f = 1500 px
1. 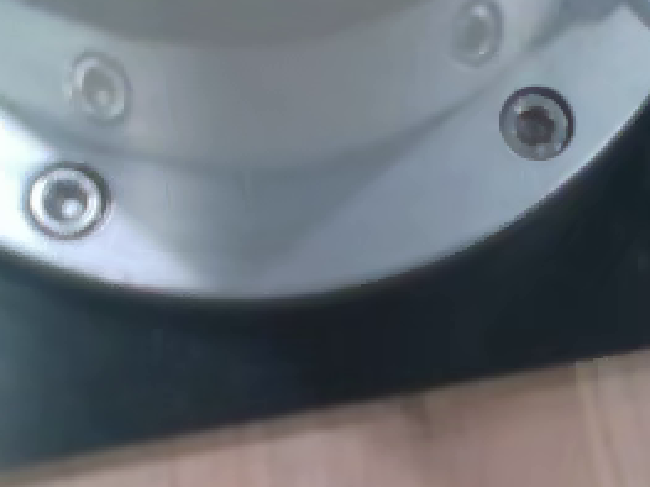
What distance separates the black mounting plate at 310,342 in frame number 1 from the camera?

0.167 metres

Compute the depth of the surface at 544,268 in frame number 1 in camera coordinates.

0.169 metres

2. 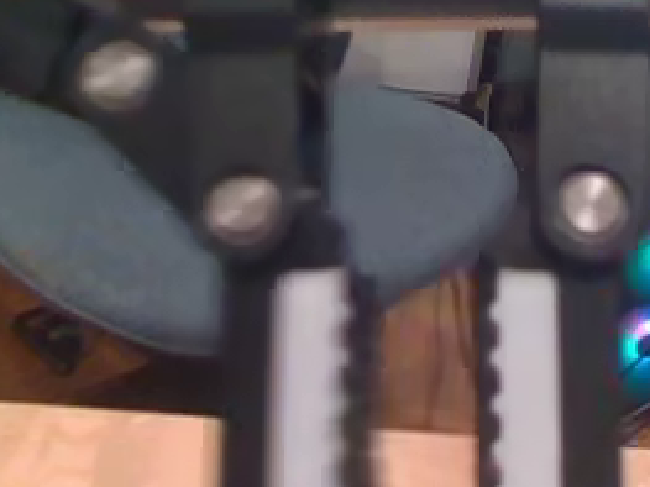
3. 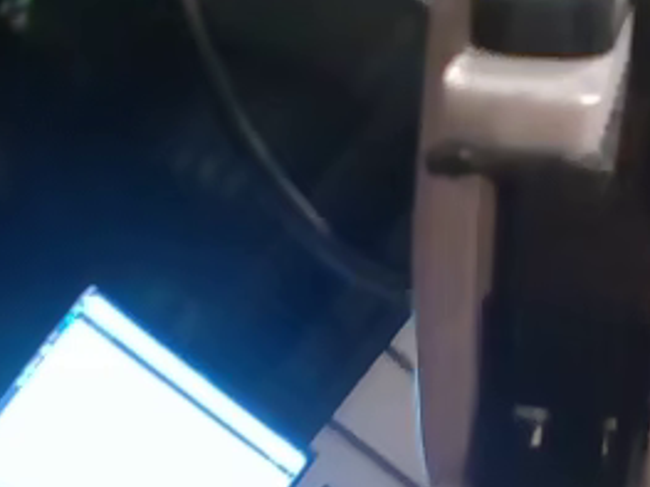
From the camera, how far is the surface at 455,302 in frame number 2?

2.126 metres

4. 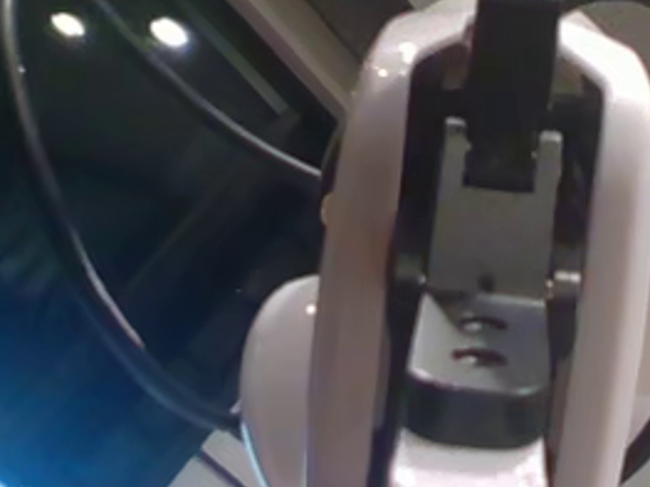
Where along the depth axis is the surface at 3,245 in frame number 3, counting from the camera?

3.354 metres

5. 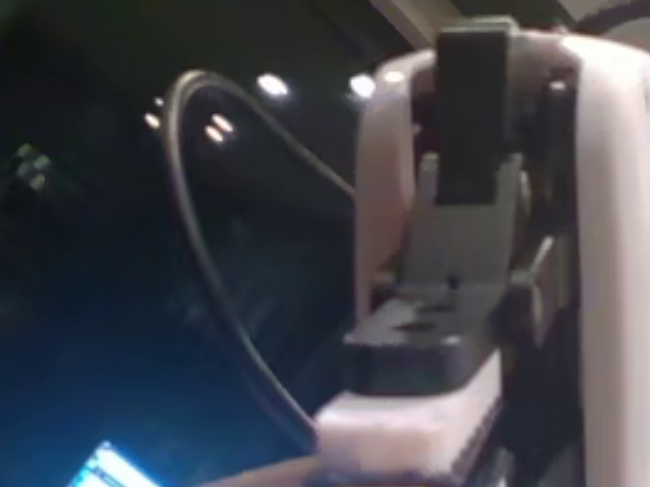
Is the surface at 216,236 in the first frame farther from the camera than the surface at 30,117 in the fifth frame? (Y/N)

N

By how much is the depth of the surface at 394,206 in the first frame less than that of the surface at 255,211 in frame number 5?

3.404 metres

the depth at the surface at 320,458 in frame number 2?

0.147 metres

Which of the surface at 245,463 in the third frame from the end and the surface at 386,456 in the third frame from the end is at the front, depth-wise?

The surface at 245,463 in the third frame from the end

